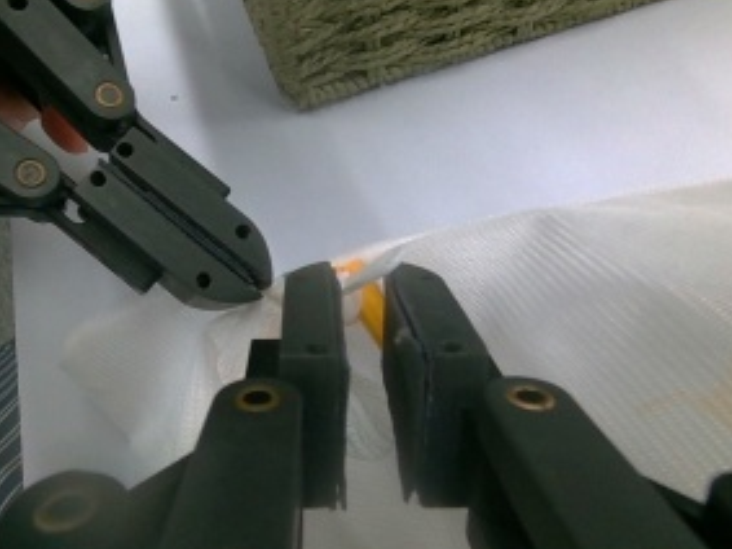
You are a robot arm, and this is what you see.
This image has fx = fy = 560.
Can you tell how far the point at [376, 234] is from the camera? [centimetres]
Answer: I'd say 18.2 cm.
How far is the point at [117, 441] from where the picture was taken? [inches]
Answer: I'd estimate 6.0 in.
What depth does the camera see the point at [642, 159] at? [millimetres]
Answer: It's 191 mm away.
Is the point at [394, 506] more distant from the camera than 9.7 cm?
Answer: Yes.
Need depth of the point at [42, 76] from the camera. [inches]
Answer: Close to 4.8 in.
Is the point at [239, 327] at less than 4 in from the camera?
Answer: No.
